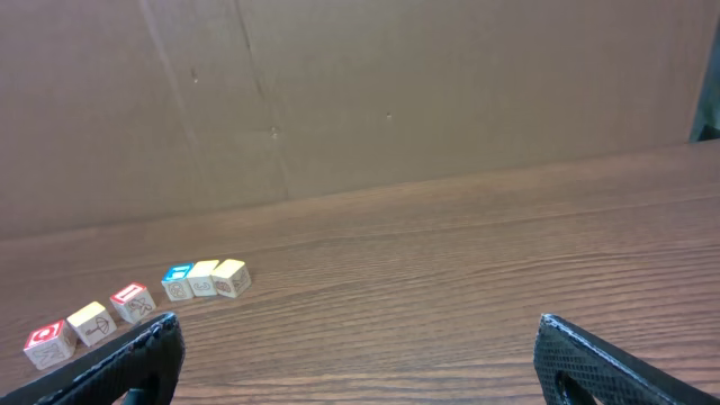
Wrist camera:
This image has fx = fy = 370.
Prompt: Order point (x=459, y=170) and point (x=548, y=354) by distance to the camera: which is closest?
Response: Point (x=548, y=354)

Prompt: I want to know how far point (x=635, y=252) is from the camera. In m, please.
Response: 0.371 m

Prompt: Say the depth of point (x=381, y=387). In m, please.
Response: 0.286 m

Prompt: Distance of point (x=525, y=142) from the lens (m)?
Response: 0.580 m

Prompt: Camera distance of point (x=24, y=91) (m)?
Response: 0.596 m

